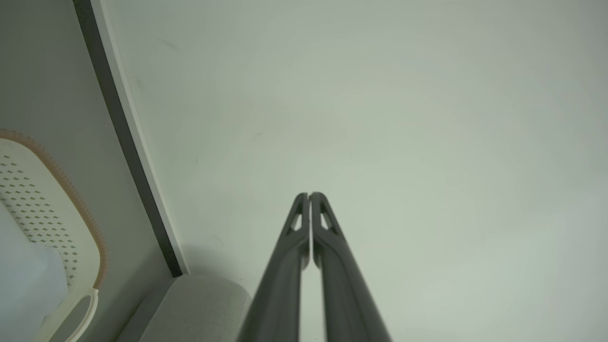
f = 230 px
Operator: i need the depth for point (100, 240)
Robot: 393 mm
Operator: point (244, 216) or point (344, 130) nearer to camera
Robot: point (344, 130)
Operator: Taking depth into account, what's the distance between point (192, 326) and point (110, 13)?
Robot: 757 mm
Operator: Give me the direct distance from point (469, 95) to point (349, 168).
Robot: 334 mm
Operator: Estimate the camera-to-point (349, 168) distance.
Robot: 647 mm
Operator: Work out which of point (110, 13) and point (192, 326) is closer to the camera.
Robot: point (110, 13)
